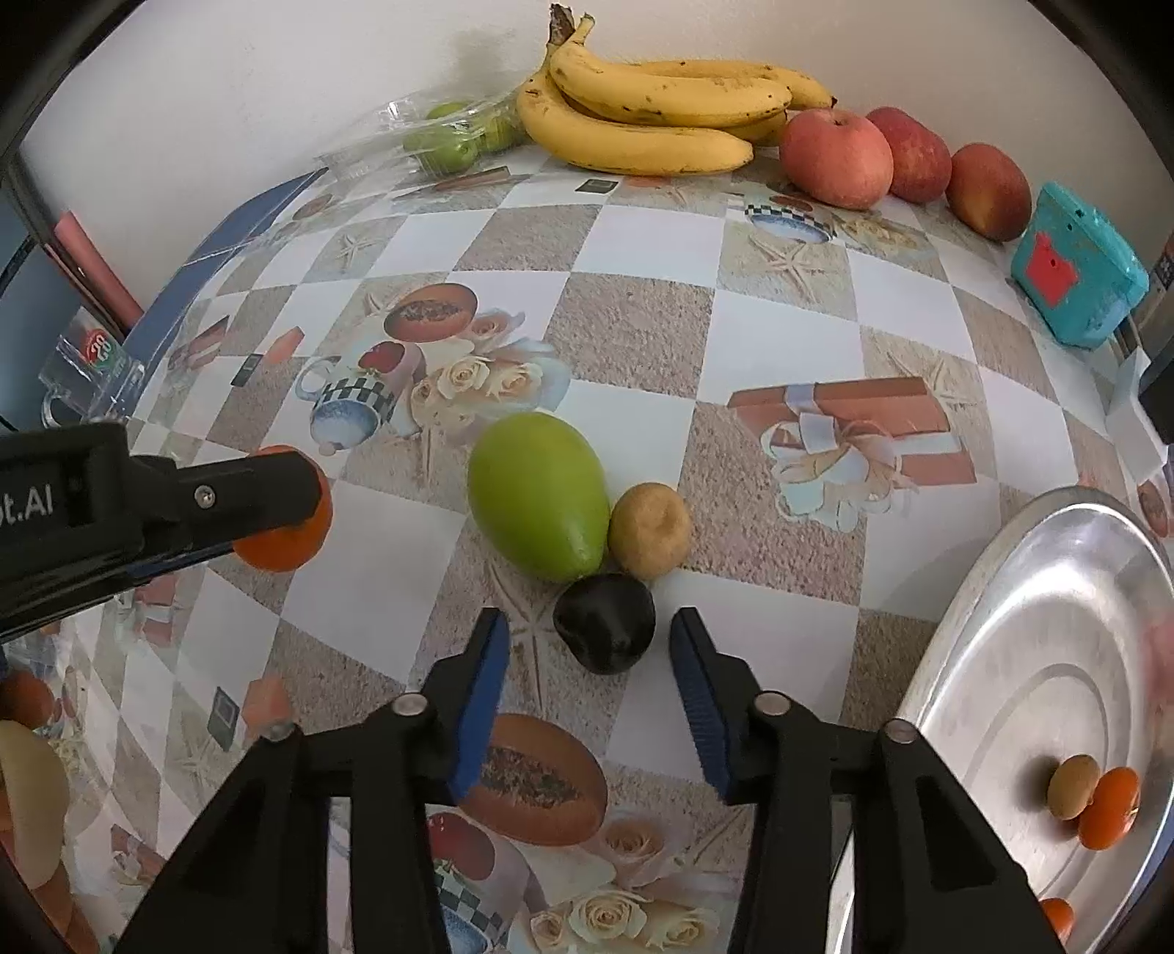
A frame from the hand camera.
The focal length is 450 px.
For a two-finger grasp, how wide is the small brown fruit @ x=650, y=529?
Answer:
2.2 centimeters
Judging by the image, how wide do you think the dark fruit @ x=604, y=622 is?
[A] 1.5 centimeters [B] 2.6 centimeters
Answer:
[B]
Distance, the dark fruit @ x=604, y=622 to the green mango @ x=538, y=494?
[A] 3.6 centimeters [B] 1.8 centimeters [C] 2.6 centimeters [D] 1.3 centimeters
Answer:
[A]
